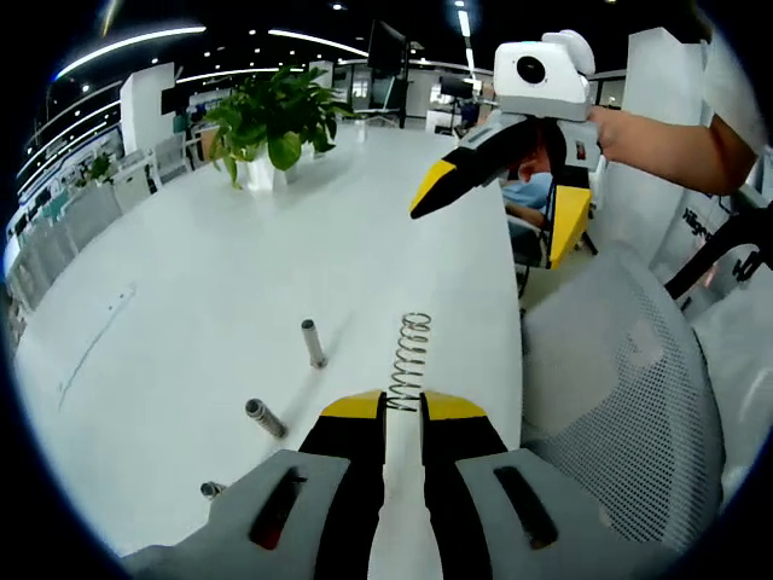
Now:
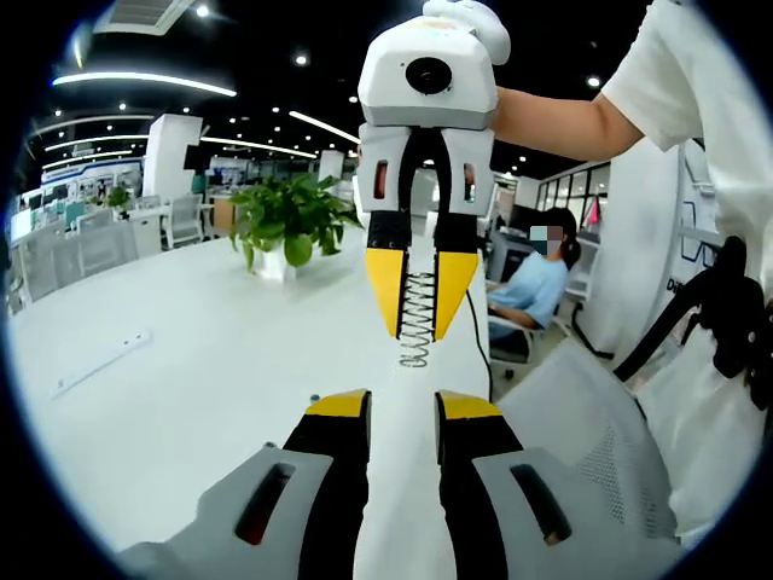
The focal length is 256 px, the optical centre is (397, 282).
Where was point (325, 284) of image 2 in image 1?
[320, 184]
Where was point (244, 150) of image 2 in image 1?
[225, 79]
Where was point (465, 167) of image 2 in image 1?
moved
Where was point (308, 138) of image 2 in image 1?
[292, 53]
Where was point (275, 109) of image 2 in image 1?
[252, 31]
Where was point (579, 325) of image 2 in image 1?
[588, 234]
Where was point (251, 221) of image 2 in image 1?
[230, 132]
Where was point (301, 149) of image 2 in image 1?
[286, 65]
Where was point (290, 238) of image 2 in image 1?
[274, 139]
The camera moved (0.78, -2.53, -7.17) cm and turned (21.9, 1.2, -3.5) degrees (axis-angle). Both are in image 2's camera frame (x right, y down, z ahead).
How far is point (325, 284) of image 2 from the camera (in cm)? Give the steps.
Match in image 1: (320, 184)
Lens distortion: too large to triangulate
Depth by eye ≈ 69.5 cm
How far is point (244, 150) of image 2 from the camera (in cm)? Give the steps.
Match in image 1: (225, 79)
Lens distortion: too large to triangulate
Depth by eye ≈ 499.5 cm
